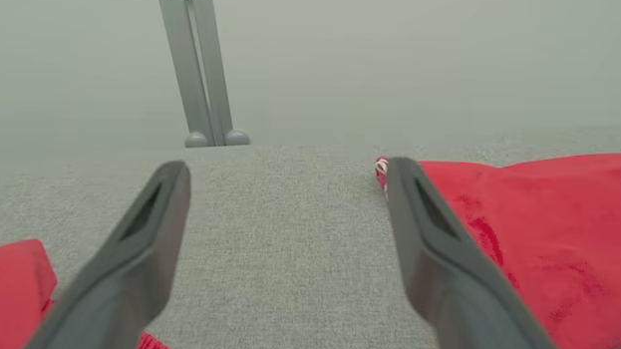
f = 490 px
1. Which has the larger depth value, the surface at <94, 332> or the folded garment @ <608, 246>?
Farther: the folded garment @ <608, 246>
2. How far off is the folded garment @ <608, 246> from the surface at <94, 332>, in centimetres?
It comes to 30.5 centimetres.
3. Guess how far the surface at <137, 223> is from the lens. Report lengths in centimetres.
Approximately 8.9 centimetres.
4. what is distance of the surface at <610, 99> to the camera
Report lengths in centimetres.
Somewhere near 75.9 centimetres.
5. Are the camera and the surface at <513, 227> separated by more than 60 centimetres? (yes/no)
No
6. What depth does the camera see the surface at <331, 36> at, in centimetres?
Depth: 71.4 centimetres.
